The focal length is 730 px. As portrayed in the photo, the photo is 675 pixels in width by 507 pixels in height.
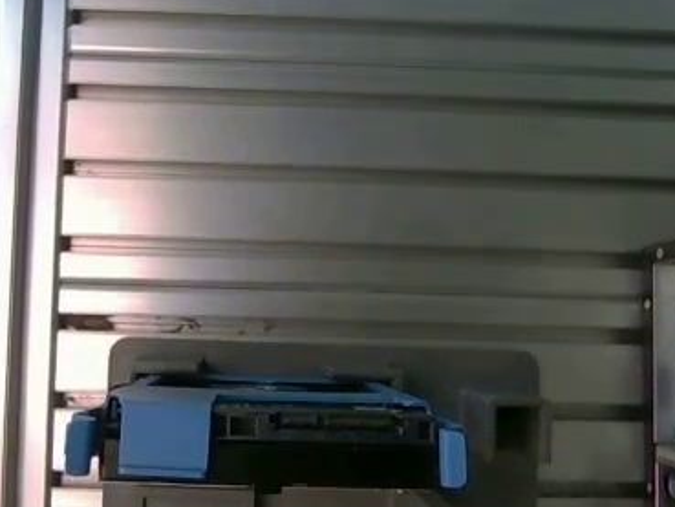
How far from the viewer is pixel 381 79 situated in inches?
15.25

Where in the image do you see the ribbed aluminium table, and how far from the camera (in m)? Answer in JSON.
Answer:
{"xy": [333, 99], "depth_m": 0.384}

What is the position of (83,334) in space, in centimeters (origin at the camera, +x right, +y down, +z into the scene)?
(-13.1, 4.1, 36.2)

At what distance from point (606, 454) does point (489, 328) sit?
0.090m

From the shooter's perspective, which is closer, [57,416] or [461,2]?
[57,416]

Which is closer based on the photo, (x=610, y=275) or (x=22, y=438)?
(x=22, y=438)

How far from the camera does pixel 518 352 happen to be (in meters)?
0.379

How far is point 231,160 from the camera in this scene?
37.6cm

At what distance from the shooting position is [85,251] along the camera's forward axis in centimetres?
36.5

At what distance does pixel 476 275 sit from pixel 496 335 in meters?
0.033

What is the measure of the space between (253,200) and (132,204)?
0.205 feet

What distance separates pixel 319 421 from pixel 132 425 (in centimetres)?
5.5

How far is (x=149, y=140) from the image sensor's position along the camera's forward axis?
1.220 feet

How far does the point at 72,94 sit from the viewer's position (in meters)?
0.370

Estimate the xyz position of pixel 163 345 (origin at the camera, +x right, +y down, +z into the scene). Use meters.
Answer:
(-0.089, 0.047, 0.363)

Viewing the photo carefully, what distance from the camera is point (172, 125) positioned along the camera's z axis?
0.374m

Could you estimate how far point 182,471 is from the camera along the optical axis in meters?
0.206

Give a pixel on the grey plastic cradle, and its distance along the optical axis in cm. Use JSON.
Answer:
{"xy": [496, 374], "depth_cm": 37.6}
